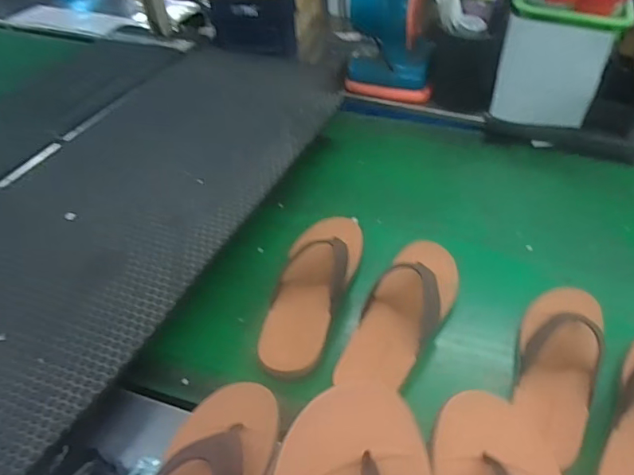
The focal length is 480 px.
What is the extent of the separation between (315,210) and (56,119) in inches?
19.10

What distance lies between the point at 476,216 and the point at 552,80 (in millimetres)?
322

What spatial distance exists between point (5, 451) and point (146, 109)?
25.22 inches

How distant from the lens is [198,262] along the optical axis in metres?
0.665

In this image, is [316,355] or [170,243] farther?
[170,243]

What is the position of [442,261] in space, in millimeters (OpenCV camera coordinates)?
(188, 36, 690)

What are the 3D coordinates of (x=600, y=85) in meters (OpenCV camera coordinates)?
(0.517, -0.276, 0.835)

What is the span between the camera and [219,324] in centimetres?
69.2

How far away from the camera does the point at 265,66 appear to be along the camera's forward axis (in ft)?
3.557

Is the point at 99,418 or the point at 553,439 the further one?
the point at 99,418

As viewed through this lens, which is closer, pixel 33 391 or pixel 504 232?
pixel 33 391

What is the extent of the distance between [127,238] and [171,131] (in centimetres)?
26.3

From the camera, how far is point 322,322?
0.629m

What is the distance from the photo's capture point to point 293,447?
305 mm

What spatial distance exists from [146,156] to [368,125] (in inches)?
16.05

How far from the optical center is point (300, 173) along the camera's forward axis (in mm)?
929

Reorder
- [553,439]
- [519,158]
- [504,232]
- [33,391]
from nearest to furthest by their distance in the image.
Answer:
[553,439]
[33,391]
[504,232]
[519,158]

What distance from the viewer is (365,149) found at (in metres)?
0.965

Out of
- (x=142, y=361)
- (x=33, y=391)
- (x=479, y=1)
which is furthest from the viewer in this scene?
(x=479, y=1)

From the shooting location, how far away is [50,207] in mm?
767

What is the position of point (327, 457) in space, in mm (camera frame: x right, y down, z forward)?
(8, 144, 302)

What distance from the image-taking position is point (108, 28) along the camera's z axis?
1303 millimetres

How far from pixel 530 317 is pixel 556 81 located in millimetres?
498
